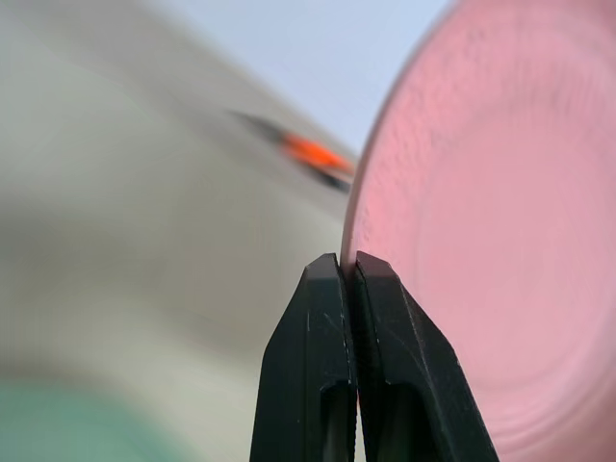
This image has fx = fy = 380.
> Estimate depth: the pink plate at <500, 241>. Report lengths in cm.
14.3
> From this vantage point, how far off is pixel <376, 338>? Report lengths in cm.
6.6
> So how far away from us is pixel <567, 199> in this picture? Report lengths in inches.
6.3
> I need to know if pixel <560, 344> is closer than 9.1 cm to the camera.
no
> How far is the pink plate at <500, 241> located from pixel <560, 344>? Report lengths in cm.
6.5
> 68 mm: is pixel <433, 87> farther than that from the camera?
yes
